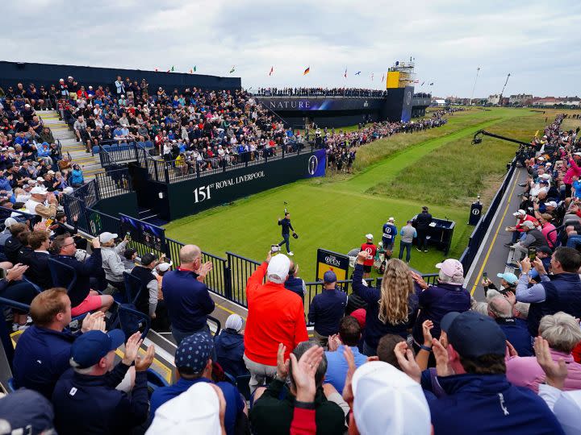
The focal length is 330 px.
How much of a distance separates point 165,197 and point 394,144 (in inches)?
1153

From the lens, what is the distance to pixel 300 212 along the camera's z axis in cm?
1713

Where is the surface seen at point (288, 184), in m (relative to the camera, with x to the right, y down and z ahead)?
(-0.20, -2.26, 22.81)

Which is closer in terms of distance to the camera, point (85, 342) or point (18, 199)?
point (85, 342)

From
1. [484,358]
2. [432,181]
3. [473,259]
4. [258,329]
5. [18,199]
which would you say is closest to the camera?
[484,358]

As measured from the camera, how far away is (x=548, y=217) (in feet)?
34.8

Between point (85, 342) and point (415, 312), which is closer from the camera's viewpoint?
point (85, 342)

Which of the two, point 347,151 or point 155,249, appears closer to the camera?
point 155,249

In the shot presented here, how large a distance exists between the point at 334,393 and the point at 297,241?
11.0 m

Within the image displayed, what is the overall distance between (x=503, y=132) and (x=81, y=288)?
2605 inches

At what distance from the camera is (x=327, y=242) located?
43.8 feet

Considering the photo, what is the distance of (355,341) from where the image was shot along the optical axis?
3.46 metres

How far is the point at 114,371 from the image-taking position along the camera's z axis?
2564 millimetres

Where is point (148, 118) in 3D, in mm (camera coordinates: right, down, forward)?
(-8667, -6043, 19533)

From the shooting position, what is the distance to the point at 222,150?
19.5 metres

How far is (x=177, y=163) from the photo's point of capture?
15.6m

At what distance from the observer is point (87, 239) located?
27.5ft

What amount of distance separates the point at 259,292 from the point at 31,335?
2.07 meters

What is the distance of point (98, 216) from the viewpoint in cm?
1029

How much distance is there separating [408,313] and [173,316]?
9.64 feet

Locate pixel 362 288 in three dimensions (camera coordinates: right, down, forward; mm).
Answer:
(976, 978, 4611)

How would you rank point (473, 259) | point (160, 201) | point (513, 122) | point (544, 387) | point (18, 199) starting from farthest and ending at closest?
point (513, 122), point (160, 201), point (473, 259), point (18, 199), point (544, 387)

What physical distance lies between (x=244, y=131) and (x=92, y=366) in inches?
929
